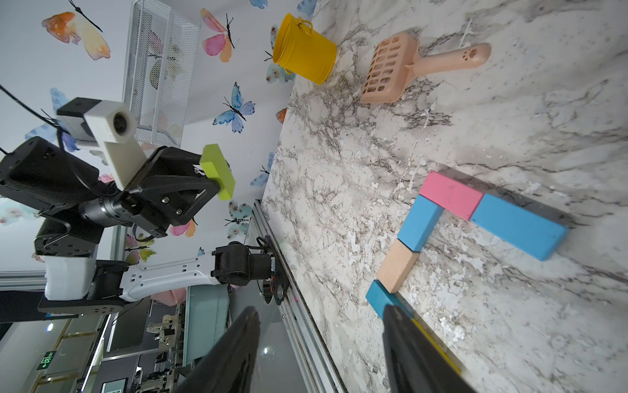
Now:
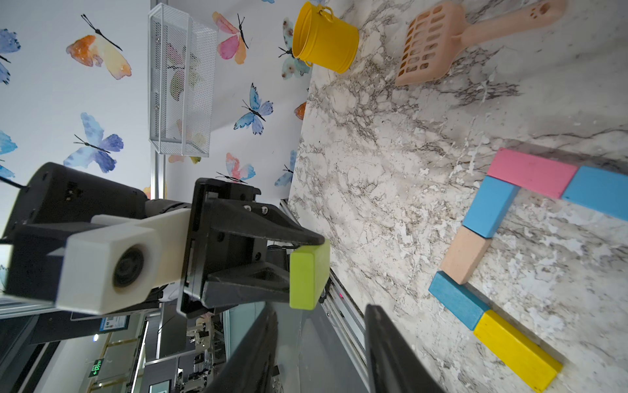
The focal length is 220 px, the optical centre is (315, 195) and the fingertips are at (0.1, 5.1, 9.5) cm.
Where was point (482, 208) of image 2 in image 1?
[412, 224]
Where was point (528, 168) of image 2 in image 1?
[449, 191]
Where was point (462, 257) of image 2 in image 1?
[394, 267]
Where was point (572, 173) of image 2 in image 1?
[479, 198]
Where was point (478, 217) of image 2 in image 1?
[408, 232]
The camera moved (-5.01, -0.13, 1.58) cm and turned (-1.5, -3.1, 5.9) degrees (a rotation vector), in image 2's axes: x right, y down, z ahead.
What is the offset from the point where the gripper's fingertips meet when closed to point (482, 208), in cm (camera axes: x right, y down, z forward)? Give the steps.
Match in image 1: (412, 224)
Lens distortion: small
Corrected for the turn = (412, 224) rotated by (1.5, 3.1, -5.9) degrees = (429, 208)
Parallax in x = 429 - 482 = -53 px
Pixels from centre = 429 - 315 = 114 px
Depth = (focal length * move right - pixels from centre * move ahead) / parallax = (220 * (-5.01) - 114 * 1.58) / (-53) = (-1102.2 - 180.12) / (-53) = -1282.32 / (-53) = 24.2 cm
Right of the camera = (x - centre x) * depth / focal length = (482 - 315) * 24.2 / 220 = 18.4 cm
Down from the camera = (y - centre y) * depth / focal length = (208 - 195) * 24.2 / 220 = 1.4 cm
From the fingertips = (right, down, depth) - fingertips = (18.4, 1.4, 24.2) - (0.1, 5.1, 9.5) = (18.3, -3.7, 14.7) cm
Would the fingertips close on that exact spot? no
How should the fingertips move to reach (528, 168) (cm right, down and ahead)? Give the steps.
Match in image 1: (449, 191)
Lens distortion: small
Corrected for the turn = (449, 191) rotated by (1.5, 3.1, -5.9) degrees = (465, 170)
Parallax in x = 465 - 528 = -63 px
Pixels from centre = 465 - 315 = 150 px
Depth = (focal length * move right - pixels from centre * move ahead) / parallax = (220 * (-5.01) - 150 * 1.58) / (-63) = (-1102.2 - 237) / (-63) = -1339.2 / (-63) = 21.3 cm
Right of the camera ~ 20.7 cm
Down from the camera ~ -2.4 cm
From the fingertips = (right, down, depth) - fingertips = (20.7, -2.4, 21.3) - (0.1, 5.1, 9.5) = (20.6, -7.5, 11.8) cm
Would the fingertips close on that exact spot? no
